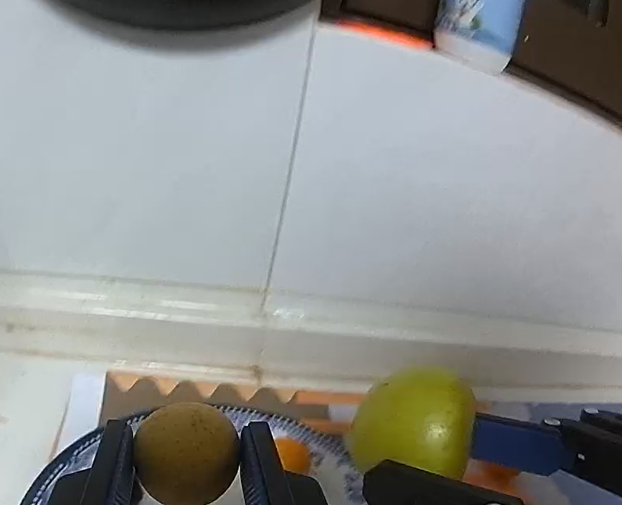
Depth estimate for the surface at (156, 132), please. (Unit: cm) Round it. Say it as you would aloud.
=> twenty-seven centimetres
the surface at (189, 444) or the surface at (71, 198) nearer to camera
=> the surface at (189, 444)
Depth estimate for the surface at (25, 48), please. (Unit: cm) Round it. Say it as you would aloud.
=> twenty-three centimetres
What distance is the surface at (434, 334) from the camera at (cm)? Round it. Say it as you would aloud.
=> thirty-eight centimetres
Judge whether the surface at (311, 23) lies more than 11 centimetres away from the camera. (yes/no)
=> yes
